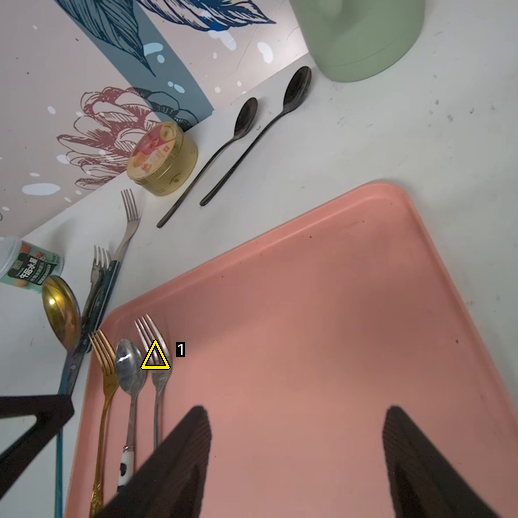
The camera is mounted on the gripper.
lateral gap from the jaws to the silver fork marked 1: Left: 14.7 cm
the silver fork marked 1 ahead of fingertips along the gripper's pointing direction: 16.5 cm
